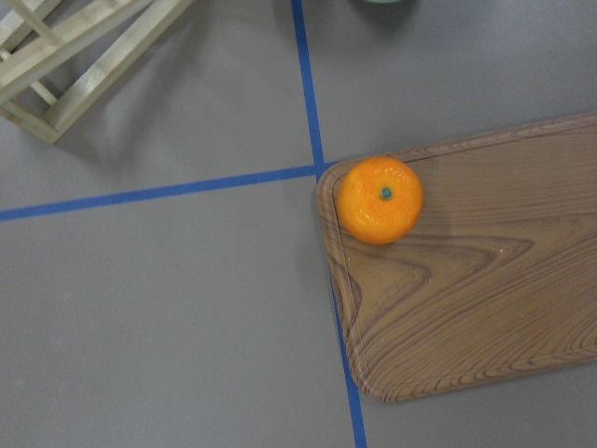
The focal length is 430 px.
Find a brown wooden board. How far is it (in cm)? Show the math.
Location: (481, 298)
Edge pixels: (453, 141), (500, 379)
Size in pixels = √((500 - 453)² + (379 - 141)²) = 243 px
True size ≈ 21.6 cm
Distance from the camera = focal length · true size / size in pixels = 430 · 21.6 / 243 = 38.2 cm
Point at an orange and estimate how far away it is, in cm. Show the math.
Location: (380, 195)
Edge pixels: (363, 241), (395, 160)
Size in pixels = √((395 - 363)² + (241 - 160)²) = 87 px
True size ≈ 7.1 cm
Distance from the camera = focal length · true size / size in pixels = 430 · 7.1 / 87 = 35.1 cm
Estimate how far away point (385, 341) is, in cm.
38.5
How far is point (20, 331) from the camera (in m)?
0.41
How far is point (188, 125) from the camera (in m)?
0.43
